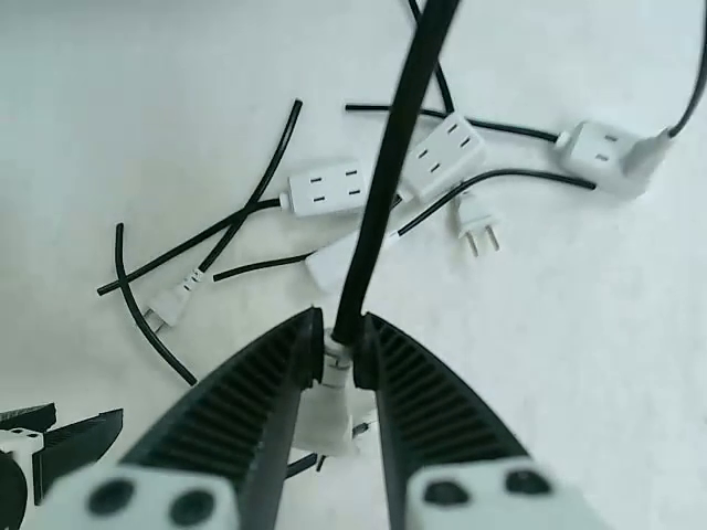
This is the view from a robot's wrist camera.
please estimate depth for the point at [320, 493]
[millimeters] 304
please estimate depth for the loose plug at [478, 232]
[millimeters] 309
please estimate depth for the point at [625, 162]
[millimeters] 280
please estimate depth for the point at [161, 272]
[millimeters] 341
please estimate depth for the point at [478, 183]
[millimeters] 312
